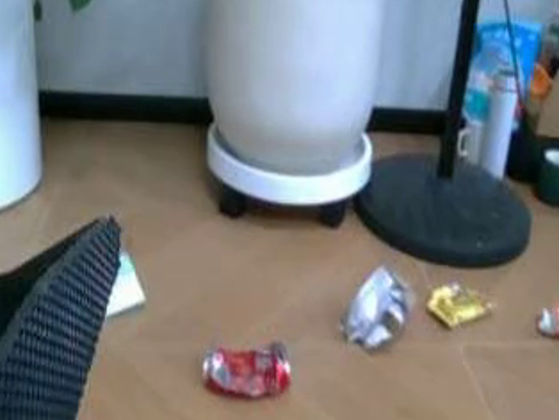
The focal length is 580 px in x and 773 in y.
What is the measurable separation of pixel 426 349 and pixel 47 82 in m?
1.235

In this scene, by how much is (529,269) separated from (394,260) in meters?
0.304

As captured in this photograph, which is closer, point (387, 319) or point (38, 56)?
point (387, 319)

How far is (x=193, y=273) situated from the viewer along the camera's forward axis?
1160 mm

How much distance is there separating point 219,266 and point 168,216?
204 millimetres

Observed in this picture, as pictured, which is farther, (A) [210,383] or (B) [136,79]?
(B) [136,79]

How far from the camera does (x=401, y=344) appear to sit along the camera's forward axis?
1038mm

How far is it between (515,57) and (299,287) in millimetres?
796

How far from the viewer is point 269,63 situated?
1.175 meters

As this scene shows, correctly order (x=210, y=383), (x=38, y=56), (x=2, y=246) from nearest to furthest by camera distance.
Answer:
(x=210, y=383), (x=2, y=246), (x=38, y=56)

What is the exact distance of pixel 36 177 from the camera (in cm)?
137.9

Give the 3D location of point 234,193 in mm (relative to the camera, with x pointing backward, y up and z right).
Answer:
(-1337, 28, -102)

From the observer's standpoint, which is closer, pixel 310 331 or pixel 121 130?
pixel 310 331

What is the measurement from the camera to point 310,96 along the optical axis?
3.908ft

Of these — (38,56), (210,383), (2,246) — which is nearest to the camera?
(210,383)

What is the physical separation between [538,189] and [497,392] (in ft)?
2.309

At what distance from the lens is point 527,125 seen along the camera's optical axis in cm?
156.0

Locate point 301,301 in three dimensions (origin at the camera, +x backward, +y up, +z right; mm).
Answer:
(-1116, -133, 45)

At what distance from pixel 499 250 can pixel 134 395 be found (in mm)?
799

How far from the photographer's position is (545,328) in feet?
3.573

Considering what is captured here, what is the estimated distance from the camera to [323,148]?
4.099 ft

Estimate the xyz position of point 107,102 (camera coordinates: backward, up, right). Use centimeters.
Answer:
(-170.7, 23.4, -49.7)

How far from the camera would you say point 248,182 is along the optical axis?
4.192 ft
